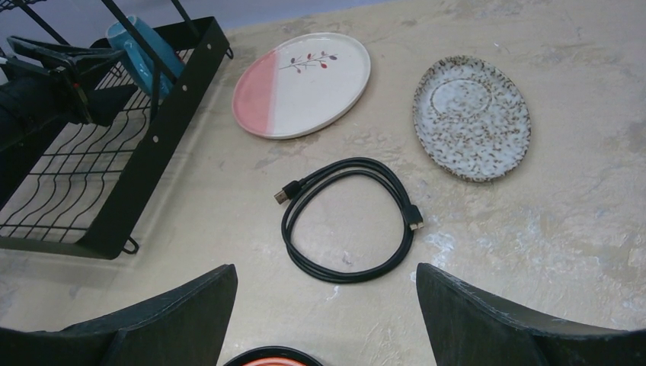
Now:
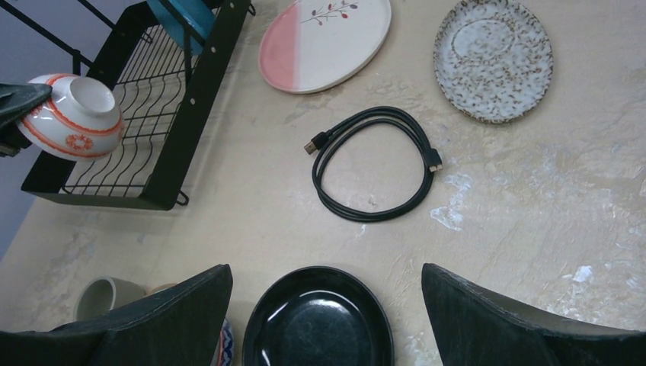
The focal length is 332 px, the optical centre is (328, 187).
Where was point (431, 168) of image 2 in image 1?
[412, 226]
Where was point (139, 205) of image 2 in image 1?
[76, 252]
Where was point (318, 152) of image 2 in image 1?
[290, 202]
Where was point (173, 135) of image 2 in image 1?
[128, 174]
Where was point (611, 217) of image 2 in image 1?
[602, 288]
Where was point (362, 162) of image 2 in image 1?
[337, 215]
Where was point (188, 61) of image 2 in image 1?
[156, 98]
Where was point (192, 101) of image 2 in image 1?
[155, 139]
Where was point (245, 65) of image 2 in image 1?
[218, 107]
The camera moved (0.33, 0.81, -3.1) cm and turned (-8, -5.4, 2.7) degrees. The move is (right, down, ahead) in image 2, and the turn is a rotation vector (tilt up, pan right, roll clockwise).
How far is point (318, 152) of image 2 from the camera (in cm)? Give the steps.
Same point in image 1: (290, 202)
Lens distortion: small
Corrected for the turn = (290, 202) rotated by (8, 5.4, -2.7) degrees = (321, 157)
Disparity in y = 157 − 152 = 5 px, too small to triangulate
Depth by eye ≈ 41.1 cm
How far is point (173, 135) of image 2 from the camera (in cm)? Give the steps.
Same point in image 1: (128, 174)
Lens distortion: small
Corrected for the turn = (128, 174) rotated by (8, 5.4, -2.7) degrees = (165, 137)
Disparity in x = 165 − 173 = -8 px, too small to triangulate
Depth by eye ≈ 43.6 cm
